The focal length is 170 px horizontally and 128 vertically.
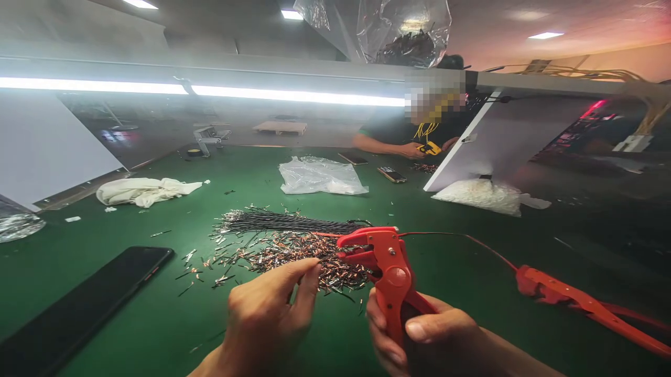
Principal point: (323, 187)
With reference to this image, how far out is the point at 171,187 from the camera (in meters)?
0.43

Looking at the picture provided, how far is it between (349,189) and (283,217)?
215mm

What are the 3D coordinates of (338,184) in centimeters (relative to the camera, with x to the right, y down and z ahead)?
(4.3, -1.1, 47.8)

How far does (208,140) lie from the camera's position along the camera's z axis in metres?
0.65

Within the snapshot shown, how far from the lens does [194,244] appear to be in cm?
31.3

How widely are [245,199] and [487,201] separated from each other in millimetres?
638

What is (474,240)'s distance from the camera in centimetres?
36.0

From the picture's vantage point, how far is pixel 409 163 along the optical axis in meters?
0.75

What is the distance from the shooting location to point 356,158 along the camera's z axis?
0.78 m

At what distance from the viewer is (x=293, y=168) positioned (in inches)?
21.17

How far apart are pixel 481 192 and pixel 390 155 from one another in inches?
18.46

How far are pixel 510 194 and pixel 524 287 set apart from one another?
11.68 inches

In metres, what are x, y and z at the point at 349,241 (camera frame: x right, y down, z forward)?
(0.027, 0.077, 0.176)

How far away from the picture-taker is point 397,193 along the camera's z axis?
1.713 ft

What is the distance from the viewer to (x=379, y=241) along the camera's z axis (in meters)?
0.18

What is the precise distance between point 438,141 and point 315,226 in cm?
69.5

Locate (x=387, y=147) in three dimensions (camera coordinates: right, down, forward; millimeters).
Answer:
(293, -241, 765)
